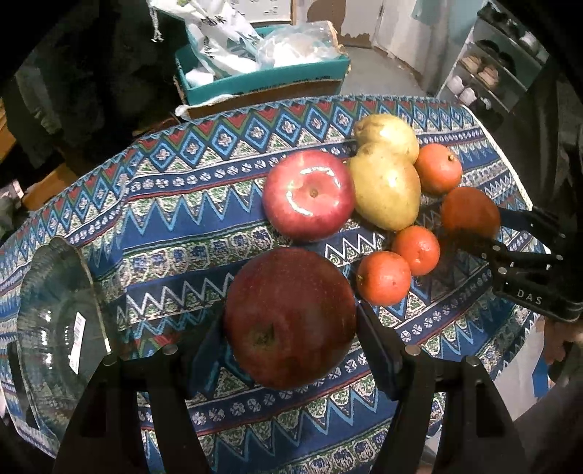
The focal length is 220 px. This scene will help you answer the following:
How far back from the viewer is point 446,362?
0.064 metres

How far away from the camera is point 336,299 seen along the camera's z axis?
96 mm

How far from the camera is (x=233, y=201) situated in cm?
19.9

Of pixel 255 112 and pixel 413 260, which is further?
pixel 255 112

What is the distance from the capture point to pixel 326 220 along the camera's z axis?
15.2cm

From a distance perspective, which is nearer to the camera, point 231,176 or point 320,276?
point 320,276

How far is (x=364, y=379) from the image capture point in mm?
154

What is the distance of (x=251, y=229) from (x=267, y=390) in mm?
134

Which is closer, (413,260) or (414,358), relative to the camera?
(414,358)

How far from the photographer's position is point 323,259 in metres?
0.110

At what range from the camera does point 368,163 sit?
0.165m

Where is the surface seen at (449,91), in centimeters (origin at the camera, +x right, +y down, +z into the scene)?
(79.5, -77.0, 69.5)

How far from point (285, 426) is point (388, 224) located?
0.611ft

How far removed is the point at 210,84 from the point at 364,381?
454mm

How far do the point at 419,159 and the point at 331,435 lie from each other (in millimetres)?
285

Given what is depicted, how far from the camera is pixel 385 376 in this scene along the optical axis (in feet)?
0.223

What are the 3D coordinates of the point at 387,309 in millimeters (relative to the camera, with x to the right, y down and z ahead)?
(87, 57, 182)

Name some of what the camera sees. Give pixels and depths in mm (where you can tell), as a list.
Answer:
- clear glass bowl (54, 321)
- dark red apple (289, 317): 85 mm
- orange (470, 213): 145 mm
- teal box (262, 78): 323 mm
